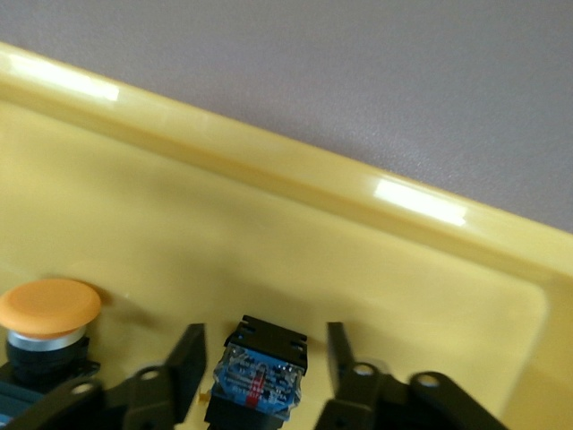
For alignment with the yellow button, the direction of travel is left.
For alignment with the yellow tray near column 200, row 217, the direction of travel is left.
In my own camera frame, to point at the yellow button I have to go up.
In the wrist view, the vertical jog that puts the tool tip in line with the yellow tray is 6 cm up.
